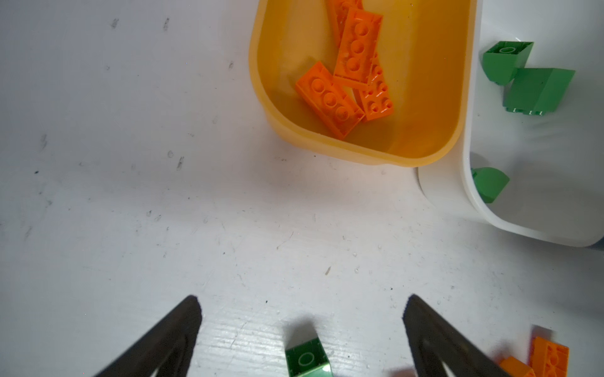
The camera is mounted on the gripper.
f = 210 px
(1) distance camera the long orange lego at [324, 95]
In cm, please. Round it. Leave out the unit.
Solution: 20
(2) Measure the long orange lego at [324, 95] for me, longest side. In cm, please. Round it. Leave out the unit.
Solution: 6
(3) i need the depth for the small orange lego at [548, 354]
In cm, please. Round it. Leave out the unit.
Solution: 22
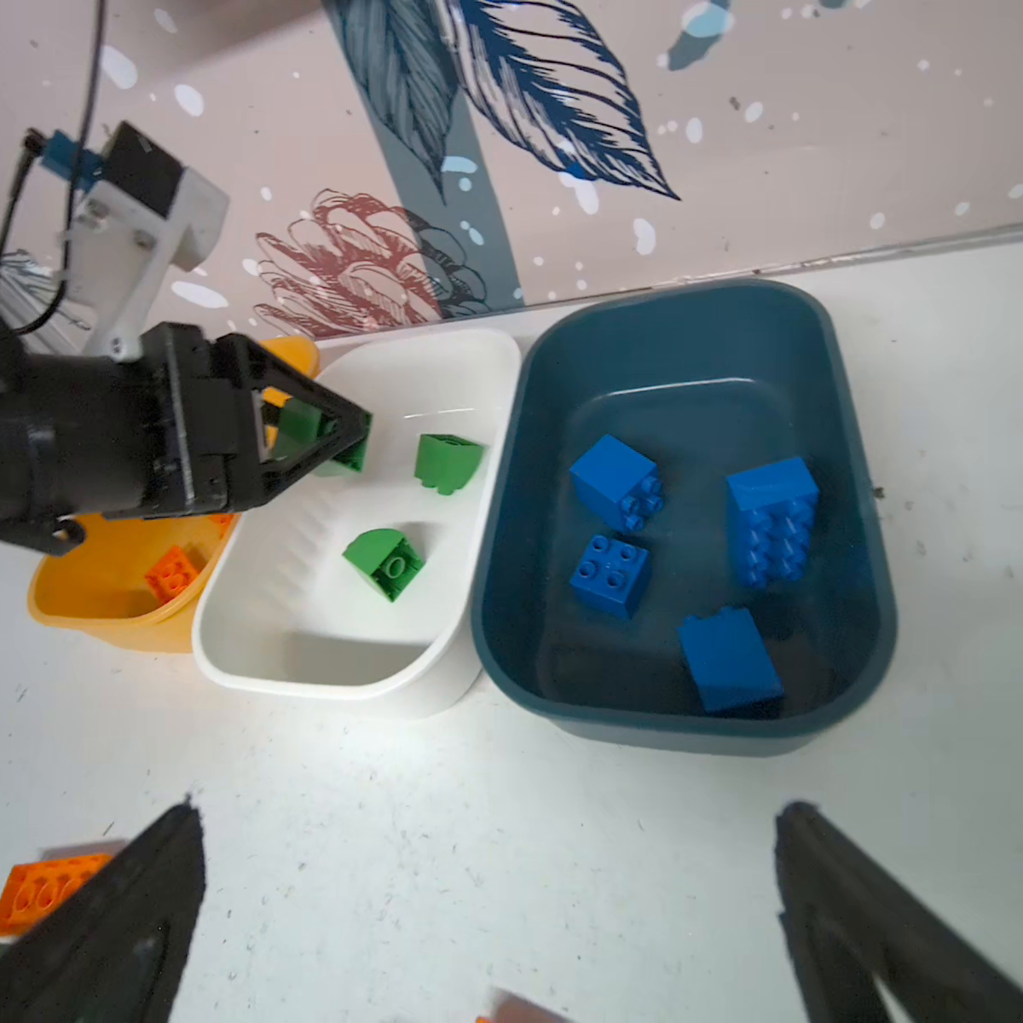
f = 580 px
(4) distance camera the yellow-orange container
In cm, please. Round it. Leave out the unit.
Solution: 42
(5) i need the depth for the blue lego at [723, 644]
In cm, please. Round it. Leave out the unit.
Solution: 25
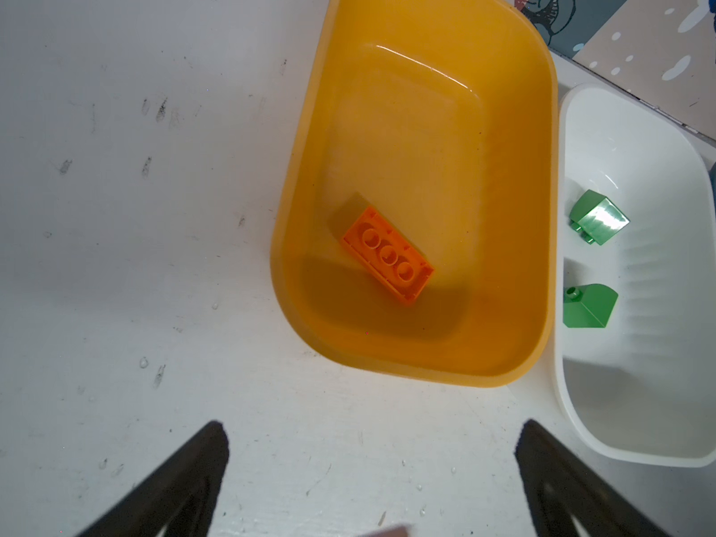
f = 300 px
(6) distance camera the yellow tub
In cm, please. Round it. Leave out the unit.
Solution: 25
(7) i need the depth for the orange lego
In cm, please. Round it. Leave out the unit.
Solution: 21
